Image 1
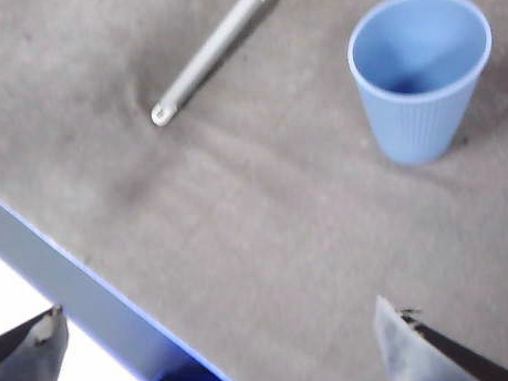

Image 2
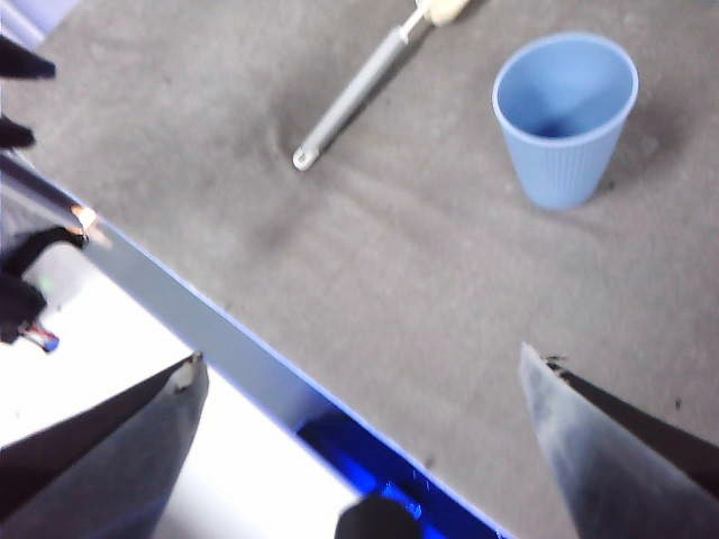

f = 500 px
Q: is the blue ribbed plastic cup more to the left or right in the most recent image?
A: right
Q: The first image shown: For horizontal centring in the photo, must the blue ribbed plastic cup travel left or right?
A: left
